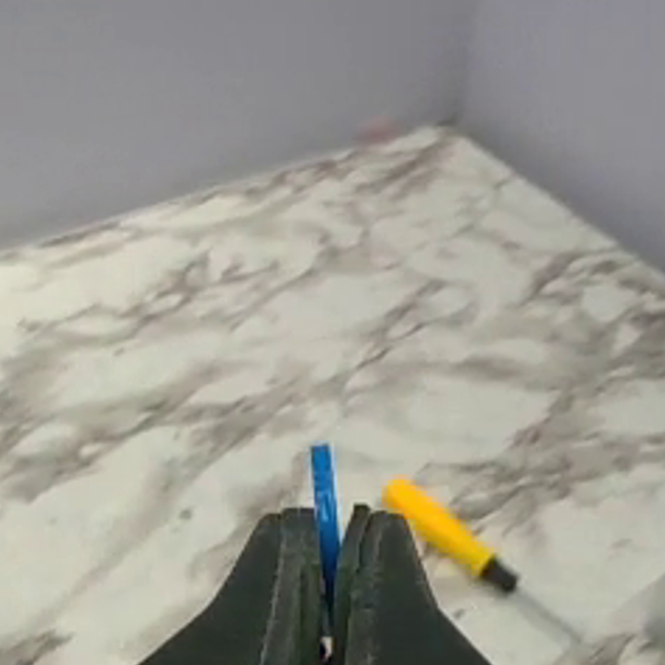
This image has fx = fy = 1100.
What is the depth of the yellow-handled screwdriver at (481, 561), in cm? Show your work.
True span ≈ 14.3 cm
Edges: (388, 484), (578, 642)
Apparent span = √((578 - 388)² + (642 - 484)²) = 247 px
Distance from the camera = focal length × true span / apparent span = 1100 × 14.3 / 247 = 63.7 cm
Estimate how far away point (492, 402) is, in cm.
75.0
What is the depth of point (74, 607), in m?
0.583
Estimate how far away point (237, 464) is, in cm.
67.6
